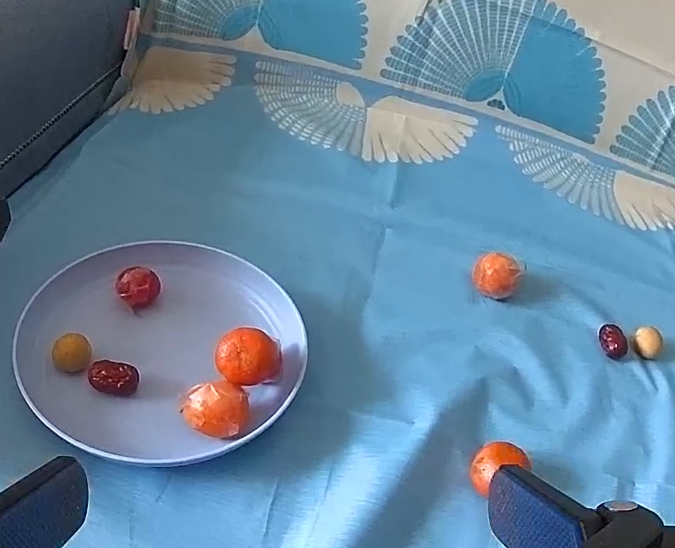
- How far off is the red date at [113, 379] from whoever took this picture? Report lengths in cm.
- 36 cm
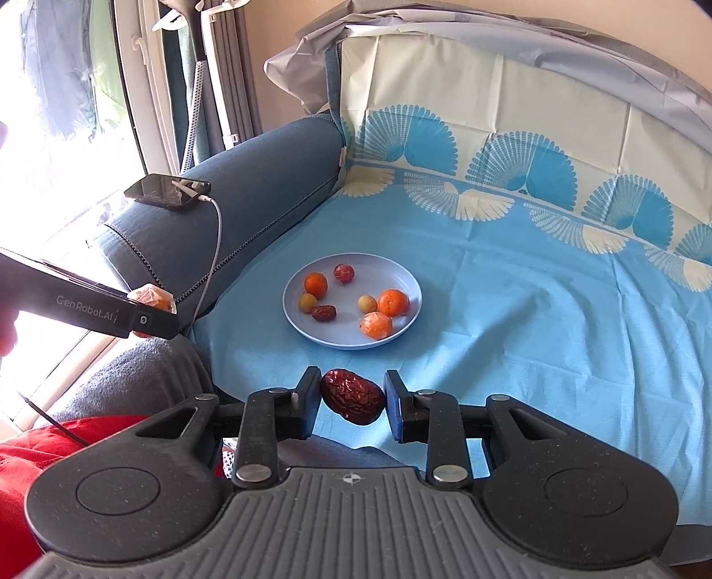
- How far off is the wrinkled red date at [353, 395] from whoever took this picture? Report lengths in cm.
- 13 cm
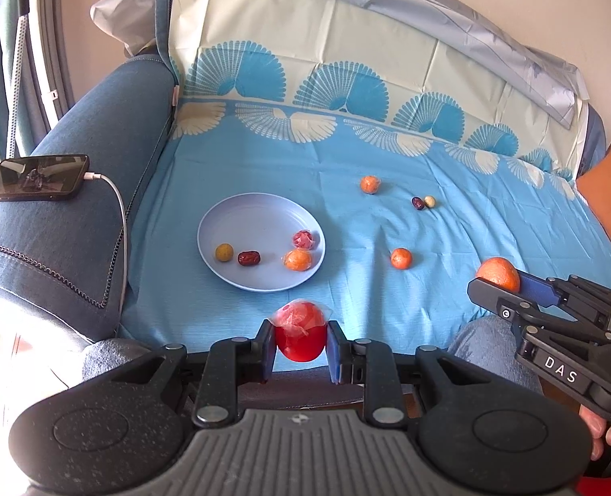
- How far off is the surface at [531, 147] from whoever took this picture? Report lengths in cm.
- 87 cm
